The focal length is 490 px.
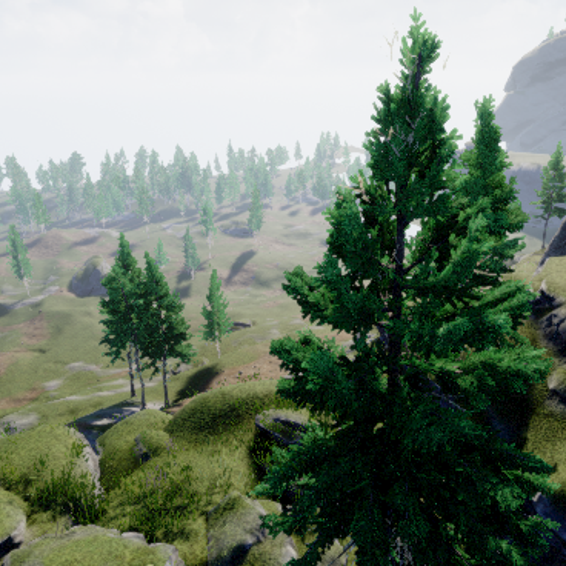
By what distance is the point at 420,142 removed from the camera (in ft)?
25.2

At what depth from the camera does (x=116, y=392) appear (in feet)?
173

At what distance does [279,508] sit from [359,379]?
8082 mm

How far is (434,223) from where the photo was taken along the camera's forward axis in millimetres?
9068

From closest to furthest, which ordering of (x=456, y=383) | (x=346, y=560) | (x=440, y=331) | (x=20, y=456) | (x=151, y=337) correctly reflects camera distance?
1. (x=440, y=331)
2. (x=456, y=383)
3. (x=346, y=560)
4. (x=20, y=456)
5. (x=151, y=337)

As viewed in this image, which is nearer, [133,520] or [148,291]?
[133,520]

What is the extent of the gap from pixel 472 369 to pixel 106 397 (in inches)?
1914

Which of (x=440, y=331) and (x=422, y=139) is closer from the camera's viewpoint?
(x=440, y=331)

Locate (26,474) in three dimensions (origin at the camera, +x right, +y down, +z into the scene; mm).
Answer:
(-7949, 5908, 16344)

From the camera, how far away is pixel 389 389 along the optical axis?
8696 mm

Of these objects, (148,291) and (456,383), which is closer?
(456,383)

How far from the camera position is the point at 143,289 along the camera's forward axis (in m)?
41.9

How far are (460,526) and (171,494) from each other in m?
9.86

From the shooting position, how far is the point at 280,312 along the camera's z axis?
258 ft

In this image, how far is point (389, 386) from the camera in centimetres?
922

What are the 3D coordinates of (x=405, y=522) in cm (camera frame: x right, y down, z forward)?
(179, 342, 726)

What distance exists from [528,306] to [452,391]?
2067 mm

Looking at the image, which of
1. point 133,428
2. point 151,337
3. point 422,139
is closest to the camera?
point 422,139

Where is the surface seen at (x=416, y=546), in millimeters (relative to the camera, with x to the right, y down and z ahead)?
(2505, 4851, 9366)

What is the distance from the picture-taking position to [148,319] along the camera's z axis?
1692 inches

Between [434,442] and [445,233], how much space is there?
12.4ft

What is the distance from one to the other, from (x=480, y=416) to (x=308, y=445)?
31.4ft

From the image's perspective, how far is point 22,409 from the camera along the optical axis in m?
50.2
